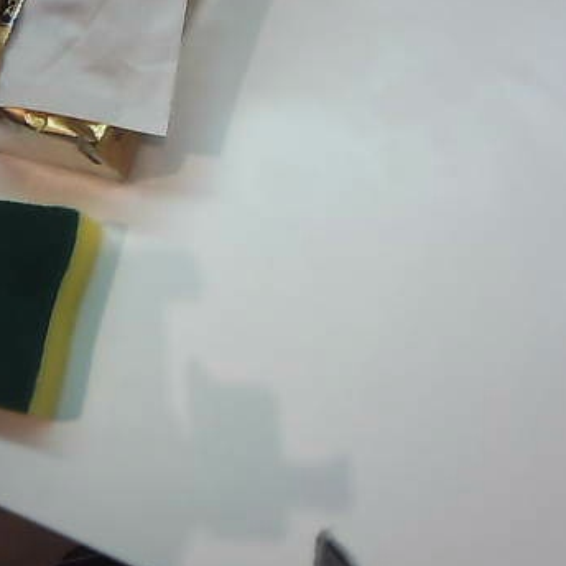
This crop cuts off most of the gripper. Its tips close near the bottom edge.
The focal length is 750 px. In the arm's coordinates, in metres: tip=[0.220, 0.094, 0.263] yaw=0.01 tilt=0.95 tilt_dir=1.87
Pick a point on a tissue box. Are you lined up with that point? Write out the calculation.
Tissue box: pixel (53, 137)
Spot straight below the gripper: (372, 534)
Gap right in the picture: about -0.131 m
Gap up in the picture: about 0.174 m
Picture right, in the arm's axes = (cos(yaw), sin(yaw)) = (cos(0.01), sin(0.01)) = (1.000, 0.010)
Picture up, in the arm's axes = (-sin(yaw), cos(yaw)) = (-0.010, 1.000)
Move = gap right * picture right + gap up * picture up = -0.131 * (1.000, 0.010) + 0.174 * (-0.010, 1.000) = (-0.133, 0.173) m
Target = tip + move = (0.220, 0.094) + (-0.133, 0.173) = (0.087, 0.267) m
Length of the move = sqrt((-0.133)^2 + 0.173^2) = 0.218 m
Lined up (within 0.02 m)? 0.218 >= 0.02, so no
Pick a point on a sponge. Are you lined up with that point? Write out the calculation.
Sponge: pixel (5, 318)
Spot straight below the gripper: (372, 534)
Gap right in the picture: about -0.166 m
Gap up in the picture: about 0.095 m
Picture right, in the arm's axes = (cos(yaw), sin(yaw)) = (cos(0.01), sin(0.01)) = (1.000, 0.010)
Picture up, in the arm's axes = (-sin(yaw), cos(yaw)) = (-0.010, 1.000)
Move = gap right * picture right + gap up * picture up = -0.166 * (1.000, 0.010) + 0.095 * (-0.010, 1.000) = (-0.167, 0.093) m
Target = tip + move = (0.220, 0.094) + (-0.167, 0.093) = (0.053, 0.187) m
Length of the move = sqrt((-0.167)^2 + 0.093^2) = 0.191 m
Lined up (within 0.02 m)? 0.191 >= 0.02, so no
